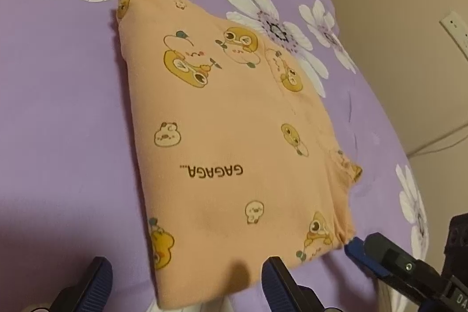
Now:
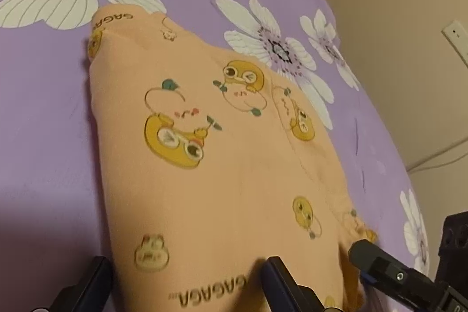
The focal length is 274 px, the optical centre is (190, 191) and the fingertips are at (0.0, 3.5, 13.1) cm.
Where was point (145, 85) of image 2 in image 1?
[163, 32]
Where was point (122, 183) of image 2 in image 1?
[148, 90]
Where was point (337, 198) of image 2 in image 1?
[324, 137]
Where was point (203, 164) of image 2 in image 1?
[207, 88]
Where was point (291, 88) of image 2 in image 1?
[283, 52]
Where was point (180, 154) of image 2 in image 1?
[190, 77]
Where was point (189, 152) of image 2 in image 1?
[196, 78]
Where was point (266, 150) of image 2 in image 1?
[258, 90]
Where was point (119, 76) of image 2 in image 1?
[143, 25]
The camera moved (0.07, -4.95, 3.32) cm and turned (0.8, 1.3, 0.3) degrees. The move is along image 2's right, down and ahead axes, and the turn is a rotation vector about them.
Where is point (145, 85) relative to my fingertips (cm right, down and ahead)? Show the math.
Same point in image 1: (163, 32)
Lens distortion: too large to triangulate
Estimated depth ≈ 12.7 cm
Right of the camera ≈ -2.2 cm
Down from the camera ≈ -5.2 cm
Offset = (right, down, depth) - fingertips = (-2.2, -5.2, 12.7) - (0.0, 3.5, 13.1) = (-2.2, -8.7, -0.4) cm
Would the fingertips close on that exact spot? no
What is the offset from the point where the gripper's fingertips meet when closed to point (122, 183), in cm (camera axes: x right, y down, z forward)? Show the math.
Same point in image 1: (148, 90)
Lens distortion: too large to triangulate
Estimated depth ≈ 11.2 cm
Right of the camera = (x - centre x) · depth / focal length = (122 - 190) · 11.2 / 274 = -2.8 cm
Down from the camera = (y - centre y) · depth / focal length = (183 - 191) · 11.2 / 274 = -0.3 cm
Offset = (right, down, depth) - fingertips = (-2.8, -0.3, 11.2) - (0.0, 3.5, 13.1) = (-2.8, -3.8, -1.9) cm
Would the fingertips close on that exact spot? no
